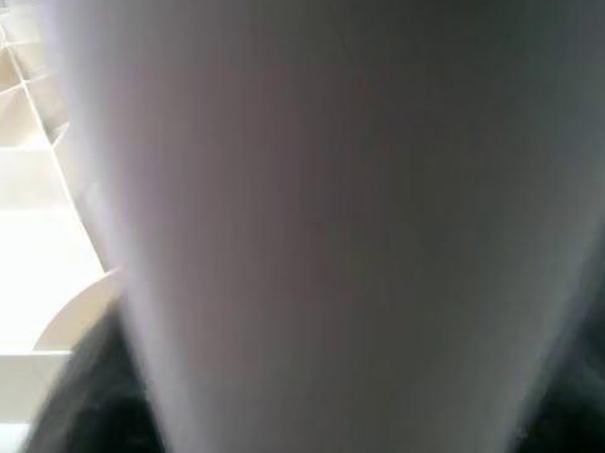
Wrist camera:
Query: Find the real distance, not the image one, between the point at (48, 409) and the point at (117, 48). Give it in centimetres.
Result: 4.3 centimetres.
Query: Find the real distance, not the image one, between the point at (191, 88) and the point at (441, 90). Give it in centimetres.
Result: 2.3 centimetres.
Query: Find the real distance, not the image one, between the point at (493, 14) and the point at (525, 142). Give it in centimetres.
Result: 1.3 centimetres.
Query: Estimate the camera's range to the point at (294, 236). Give it in centimetres.
Result: 5.2 centimetres.
Query: Compute the depth of the point at (493, 14) in camera coordinates. Give it in centimetres.
Result: 4.2 centimetres.
Query: Are the camera and the point at (117, 48) separated by more than 7.8 centimetres?
Result: No.
